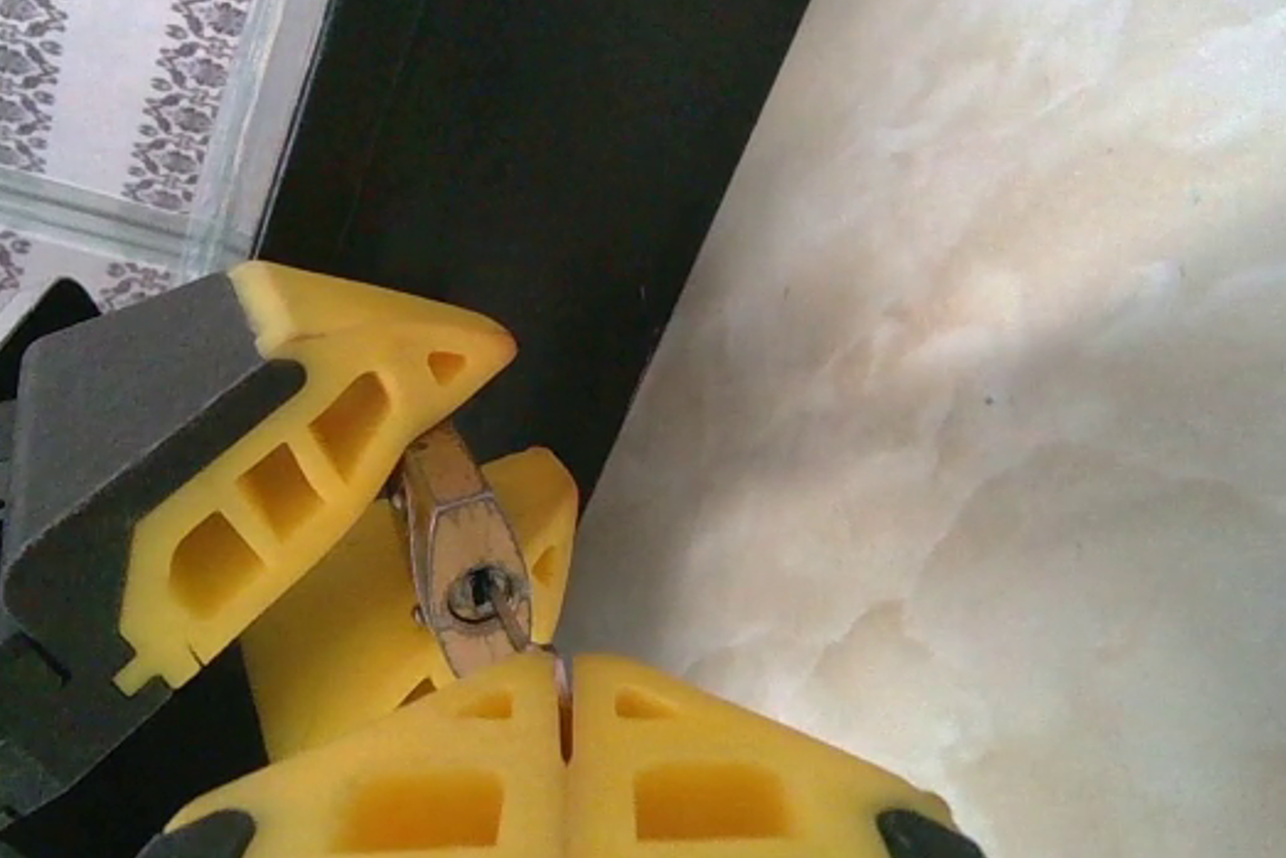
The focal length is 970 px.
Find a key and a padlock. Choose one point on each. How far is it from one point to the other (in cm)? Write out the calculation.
Key: pixel (512, 625), depth ≈ 12.3 cm
Padlock: pixel (463, 566), depth ≈ 11.8 cm
Difference across the image ≈ 1.0 cm
Depth difference = 12.3 - 11.8 = 0.5 cm
Straight-line distance = √(difference across the image² + depth difference²) = √(1.0² + 0.5²) = 1.1 cm
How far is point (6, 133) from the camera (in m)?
0.773
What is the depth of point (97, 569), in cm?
9.9
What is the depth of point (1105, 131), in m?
0.122
